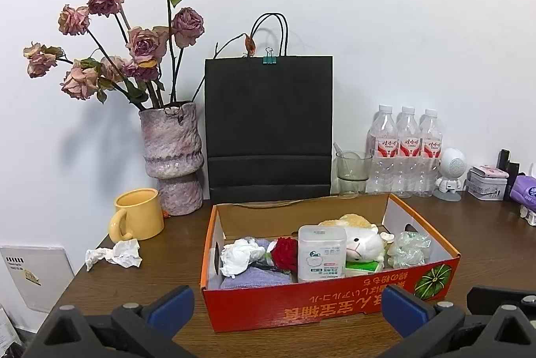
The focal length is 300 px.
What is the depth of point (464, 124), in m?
0.684
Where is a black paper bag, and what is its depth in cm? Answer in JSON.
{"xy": [269, 124], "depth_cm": 56.3}
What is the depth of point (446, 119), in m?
0.679
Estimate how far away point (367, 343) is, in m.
0.314
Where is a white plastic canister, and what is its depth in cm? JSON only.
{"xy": [321, 252], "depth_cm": 37.5}
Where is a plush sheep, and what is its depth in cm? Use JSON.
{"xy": [362, 242], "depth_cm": 39.5}
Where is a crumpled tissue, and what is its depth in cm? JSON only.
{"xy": [239, 256], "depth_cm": 41.8}
